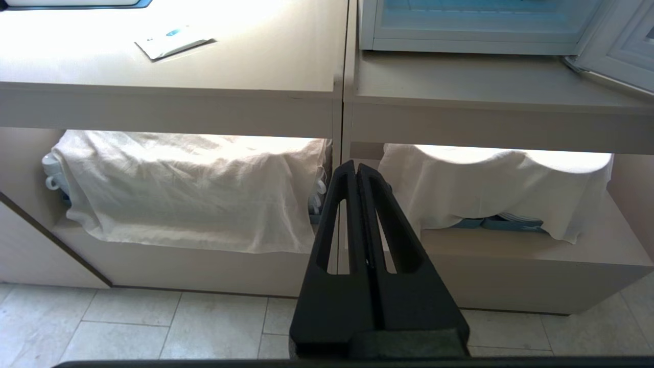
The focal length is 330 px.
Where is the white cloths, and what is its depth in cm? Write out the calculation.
Position in the image: (189, 189)
Edges: (47, 187), (316, 197)
Apparent size = √((316 - 47)² + (197 - 187)²) = 269 px
Real size ≈ 73.4 cm
Depth = focal length · real size / apparent size = 330 · 73.4 / 269 = 90.0 cm
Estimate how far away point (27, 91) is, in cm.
55.2
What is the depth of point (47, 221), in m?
0.937
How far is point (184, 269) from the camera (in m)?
1.087
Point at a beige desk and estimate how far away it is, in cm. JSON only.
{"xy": [255, 96], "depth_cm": 53.2}
